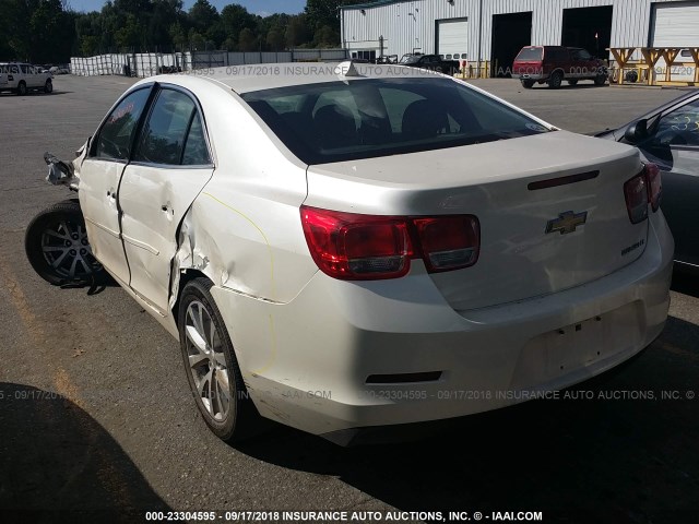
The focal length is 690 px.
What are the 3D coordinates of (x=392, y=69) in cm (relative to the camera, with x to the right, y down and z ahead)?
(25, -113, 407)

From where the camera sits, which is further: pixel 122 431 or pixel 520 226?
pixel 122 431

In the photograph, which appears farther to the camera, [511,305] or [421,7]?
[421,7]

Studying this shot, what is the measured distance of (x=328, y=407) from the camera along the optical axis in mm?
2445

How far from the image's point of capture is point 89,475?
3.02 m

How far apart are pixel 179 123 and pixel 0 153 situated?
1229cm

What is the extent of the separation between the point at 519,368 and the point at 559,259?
1.45ft

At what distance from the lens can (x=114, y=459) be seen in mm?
3137

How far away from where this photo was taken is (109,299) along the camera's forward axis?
524cm

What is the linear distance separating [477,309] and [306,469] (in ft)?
3.71

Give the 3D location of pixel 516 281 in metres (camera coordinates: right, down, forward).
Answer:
(0.60, 0.07, 2.49)

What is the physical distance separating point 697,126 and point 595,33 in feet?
155

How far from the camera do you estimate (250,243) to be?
2662 millimetres

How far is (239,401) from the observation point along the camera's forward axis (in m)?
2.87

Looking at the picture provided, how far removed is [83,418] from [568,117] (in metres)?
17.3

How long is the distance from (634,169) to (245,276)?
1.66m

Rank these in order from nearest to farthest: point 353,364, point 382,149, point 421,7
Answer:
point 353,364
point 382,149
point 421,7

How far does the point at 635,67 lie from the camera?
1420 inches

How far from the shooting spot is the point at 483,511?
2686mm

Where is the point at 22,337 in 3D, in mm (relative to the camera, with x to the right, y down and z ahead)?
(-2163, 502, 4578)

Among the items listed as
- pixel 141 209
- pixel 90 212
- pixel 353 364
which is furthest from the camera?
pixel 90 212

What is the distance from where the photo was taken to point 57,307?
513 cm

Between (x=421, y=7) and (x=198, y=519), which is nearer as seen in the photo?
(x=198, y=519)
